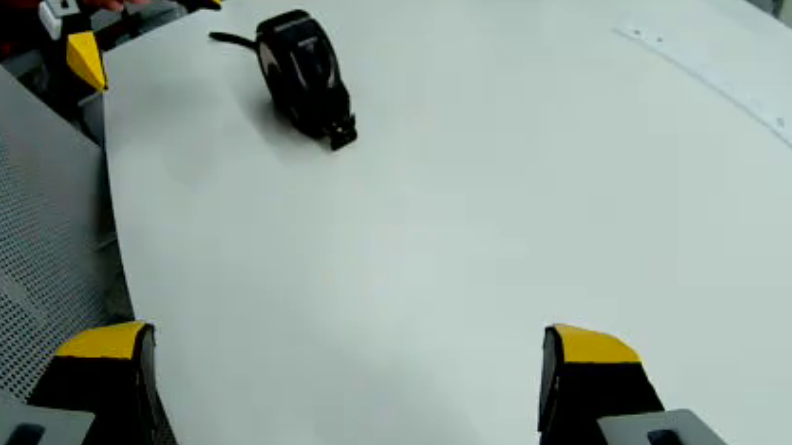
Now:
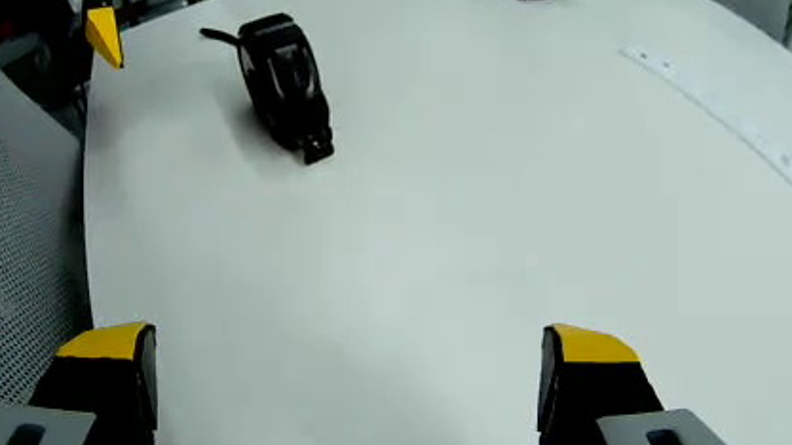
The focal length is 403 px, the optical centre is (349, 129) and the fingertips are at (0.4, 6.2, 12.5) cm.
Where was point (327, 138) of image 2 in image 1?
[350, 124]
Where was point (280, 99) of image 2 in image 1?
[303, 90]
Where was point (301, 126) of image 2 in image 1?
[324, 115]
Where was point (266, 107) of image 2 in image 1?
[288, 100]
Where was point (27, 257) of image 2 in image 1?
[58, 262]
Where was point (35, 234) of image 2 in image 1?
[64, 238]
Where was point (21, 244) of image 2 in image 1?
[51, 249]
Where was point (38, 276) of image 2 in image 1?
[70, 280]
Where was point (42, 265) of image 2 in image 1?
[74, 268]
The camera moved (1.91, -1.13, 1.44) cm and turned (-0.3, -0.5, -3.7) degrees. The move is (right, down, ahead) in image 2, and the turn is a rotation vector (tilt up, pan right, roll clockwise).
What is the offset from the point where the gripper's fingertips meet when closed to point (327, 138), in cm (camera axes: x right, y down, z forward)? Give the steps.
Match in image 1: (350, 124)
Lens distortion: small
Without the rotation = (350, 124) rotated by (0.3, 0.5, 3.7) degrees = (354, 122)
Shift in x = 354 − 327 = 27 px
Pixels from centre = 354 − 349 = 5 px
Depth = (focal length × move right − pixels from centre × move ahead) / shift = (403 × 1.91 − 5 × 1.44) / 27 = (769.73 − 7.2) / 27 = 762.53 / 27 = 28.2 cm
Right of the camera = (x − centre x) × depth / focal length = (327 − 349) × 28.2 / 403 = -1.5 cm
Down from the camera = (y − centre y) × depth / focal length = (138 − 129) × 28.2 / 403 = 0.6 cm
Offset = (right, down, depth) − fingertips = (-1.5, 0.6, 28.2) − (0.4, 6.2, 12.5) = (-1.9, -5.6, 15.7) cm
Would the fingertips close on that exact spot? no
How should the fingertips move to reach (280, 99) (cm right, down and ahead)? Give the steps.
Match in image 1: (303, 90)
Lens distortion: small
Without the rotation = (303, 90) rotated by (0.3, 0.5, 3.7) degrees = (309, 85)
Shift in x = 309 − 280 = 29 px
Pixels from centre = 309 − 349 = -40 px
Depth = (focal length × move right − pixels from centre × move ahead) / shift = (403 × 1.91 − (-40) × 1.44) / 29 = (769.73 − (-57.6)) / 29 = 827.33 / 29 = 28.5 cm
Right of the camera = (x − centre x) × depth / focal length = (280 − 349) × 28.5 / 403 = -4.9 cm
Down from the camera = (y − centre y) × depth / focal length = (99 − 129) × 28.5 / 403 = -2.1 cm
Offset = (right, down, depth) − fingertips = (-4.9, -2.1, 28.5) − (0.4, 6.2, 12.5) = (-5.3, -8.3, 16.0) cm
Would the fingertips close on that exact spot? no
